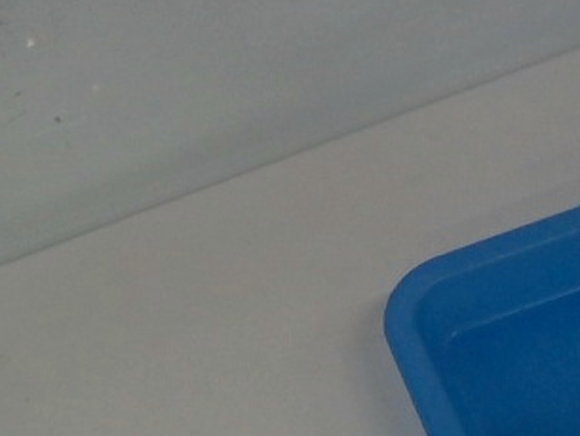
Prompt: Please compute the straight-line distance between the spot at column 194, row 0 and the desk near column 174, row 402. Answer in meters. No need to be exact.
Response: Roughly 0.23 meters in a straight line.

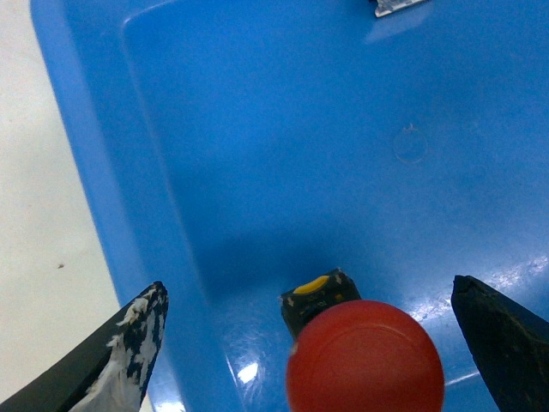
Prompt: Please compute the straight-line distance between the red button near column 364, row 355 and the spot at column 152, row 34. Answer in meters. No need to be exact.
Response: Roughly 0.17 meters in a straight line.

